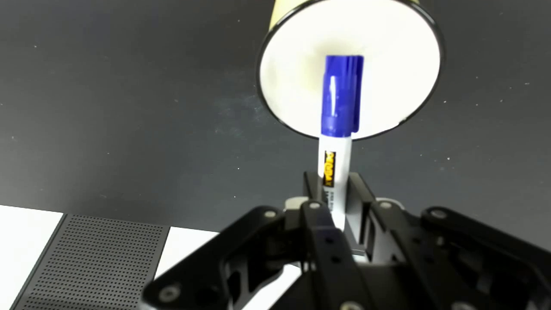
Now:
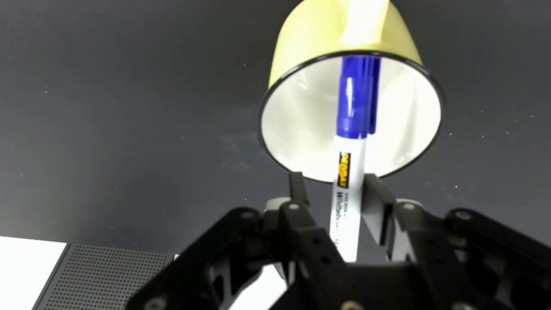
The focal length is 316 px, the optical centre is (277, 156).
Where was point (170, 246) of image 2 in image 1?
[164, 217]
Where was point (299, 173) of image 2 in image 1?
moved
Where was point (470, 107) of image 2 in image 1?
[465, 72]
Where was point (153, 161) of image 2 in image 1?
[146, 126]
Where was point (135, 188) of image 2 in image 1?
[129, 155]
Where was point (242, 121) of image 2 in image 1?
[236, 84]
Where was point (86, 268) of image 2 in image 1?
[81, 243]
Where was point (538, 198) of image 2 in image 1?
[528, 170]
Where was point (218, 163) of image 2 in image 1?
[211, 129]
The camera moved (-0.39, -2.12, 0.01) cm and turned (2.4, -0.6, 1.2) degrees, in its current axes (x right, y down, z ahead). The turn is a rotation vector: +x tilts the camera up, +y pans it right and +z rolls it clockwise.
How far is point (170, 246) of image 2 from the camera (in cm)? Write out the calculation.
Same point in image 1: (164, 217)
Lens distortion: small
With the camera's turn undone = (164, 217) rotated by (-2.4, 0.6, -1.2) degrees = (168, 233)
Disparity in y = 233 - 246 = -13 px
Pixels from centre = 233 - 156 = 77 px
Depth = (focal length × move down - pixels from centre × move ahead) / disparity = (316 × (-2.12) - 77 × 0.01) / (-13) = (-669.92 - 0.77) / (-13) = -670.69 / (-13) = 51.6 cm
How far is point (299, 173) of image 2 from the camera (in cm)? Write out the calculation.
Same point in image 1: it moved, so can't triangulate
Depth ≈ 16.2 cm
